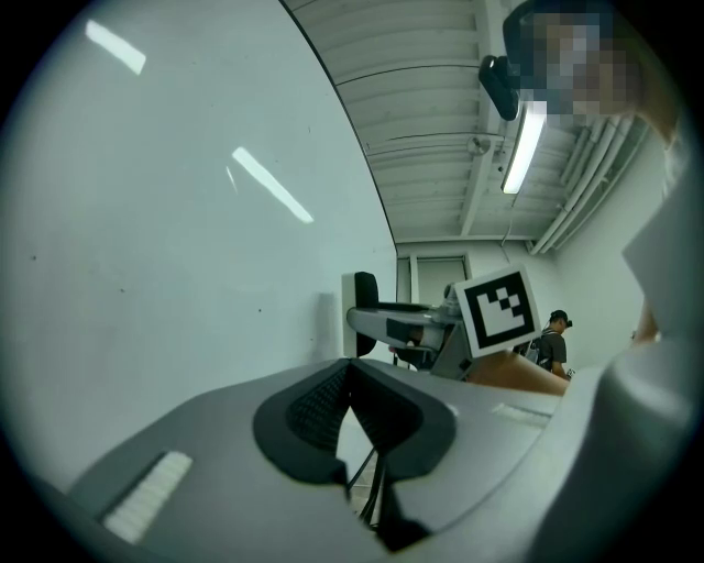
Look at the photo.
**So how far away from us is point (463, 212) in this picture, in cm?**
161.6

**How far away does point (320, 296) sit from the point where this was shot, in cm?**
20.1

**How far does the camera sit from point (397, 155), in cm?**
127.1

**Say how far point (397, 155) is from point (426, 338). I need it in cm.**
166.9

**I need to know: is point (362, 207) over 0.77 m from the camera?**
no

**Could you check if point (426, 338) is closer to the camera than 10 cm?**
no

